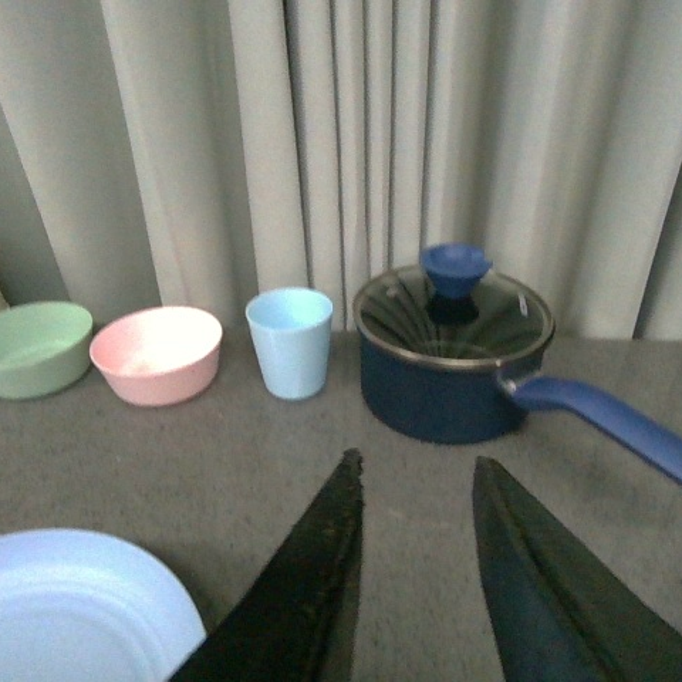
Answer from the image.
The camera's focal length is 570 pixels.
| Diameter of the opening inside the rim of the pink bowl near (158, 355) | 11 centimetres |
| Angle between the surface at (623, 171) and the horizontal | 85° |
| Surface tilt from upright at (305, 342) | 7° |
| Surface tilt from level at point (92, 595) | 32° |
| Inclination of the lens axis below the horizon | 30° |
